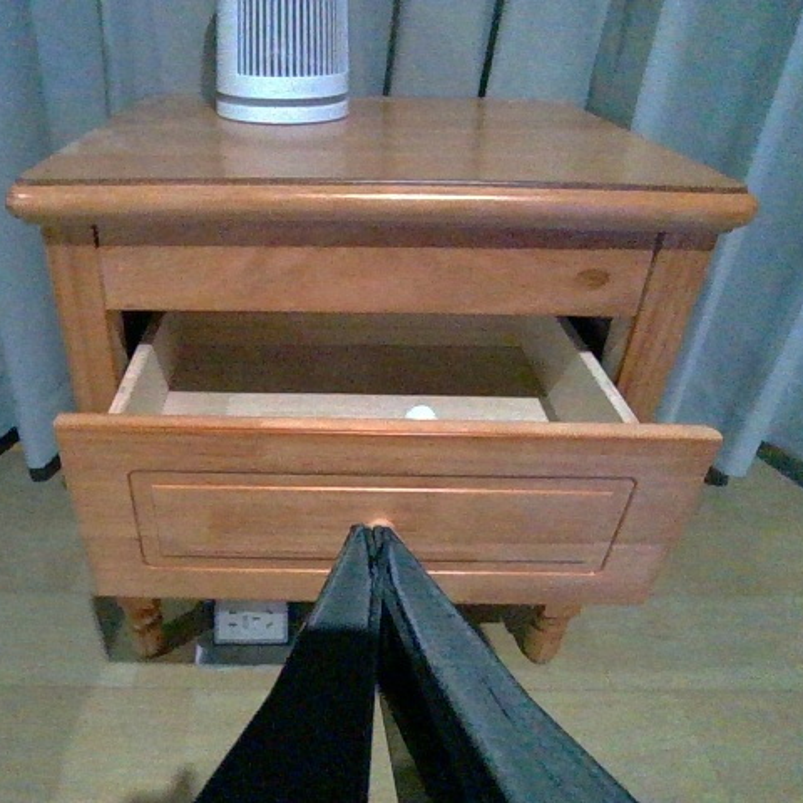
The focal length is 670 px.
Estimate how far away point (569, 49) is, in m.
0.70
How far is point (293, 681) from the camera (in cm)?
6.7
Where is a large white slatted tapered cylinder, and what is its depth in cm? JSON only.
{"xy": [281, 59], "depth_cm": 57.2}
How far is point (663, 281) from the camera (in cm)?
44.6
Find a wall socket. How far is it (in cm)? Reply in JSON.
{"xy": [251, 623], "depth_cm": 69.6}
